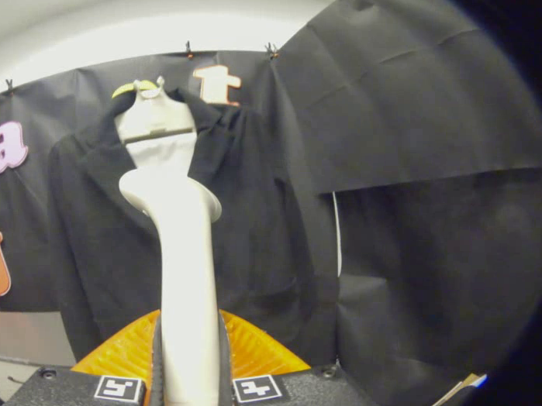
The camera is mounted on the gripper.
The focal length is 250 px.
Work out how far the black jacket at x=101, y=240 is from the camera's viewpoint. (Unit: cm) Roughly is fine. 29 cm.
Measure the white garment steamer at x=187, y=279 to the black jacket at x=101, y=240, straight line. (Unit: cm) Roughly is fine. 27 cm.
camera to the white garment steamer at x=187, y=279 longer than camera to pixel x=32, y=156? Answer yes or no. No.
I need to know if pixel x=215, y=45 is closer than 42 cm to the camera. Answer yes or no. No.
